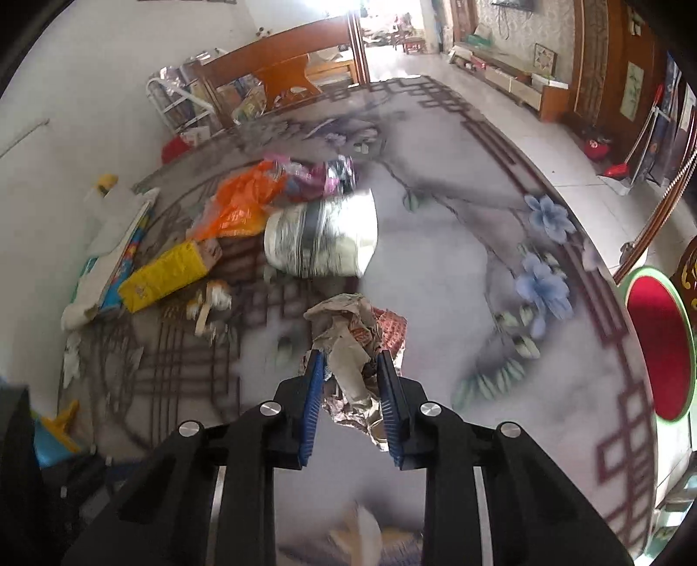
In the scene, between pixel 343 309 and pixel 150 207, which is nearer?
pixel 343 309

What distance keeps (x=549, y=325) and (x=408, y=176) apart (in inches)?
8.32

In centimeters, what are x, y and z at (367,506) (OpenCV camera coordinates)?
(1.2, 14.3, 13.8)

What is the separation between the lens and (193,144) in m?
0.795

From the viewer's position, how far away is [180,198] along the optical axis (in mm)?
399

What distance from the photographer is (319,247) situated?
0.221 meters

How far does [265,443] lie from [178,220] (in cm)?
42.1

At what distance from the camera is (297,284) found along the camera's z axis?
0.237m

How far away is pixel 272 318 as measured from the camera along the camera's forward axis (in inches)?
8.91

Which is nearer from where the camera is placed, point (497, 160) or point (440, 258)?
point (440, 258)

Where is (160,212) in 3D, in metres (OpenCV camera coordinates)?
(-0.357, -0.153, 0.399)

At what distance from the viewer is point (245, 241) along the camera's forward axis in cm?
28.4

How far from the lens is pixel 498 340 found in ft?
0.566

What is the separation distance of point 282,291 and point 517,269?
208mm

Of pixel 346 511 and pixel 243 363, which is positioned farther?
pixel 243 363

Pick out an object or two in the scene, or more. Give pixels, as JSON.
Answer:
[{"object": "crumpled wrapper", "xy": [348, 335]}]

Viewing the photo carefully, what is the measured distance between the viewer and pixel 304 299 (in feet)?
0.748

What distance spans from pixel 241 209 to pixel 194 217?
178mm
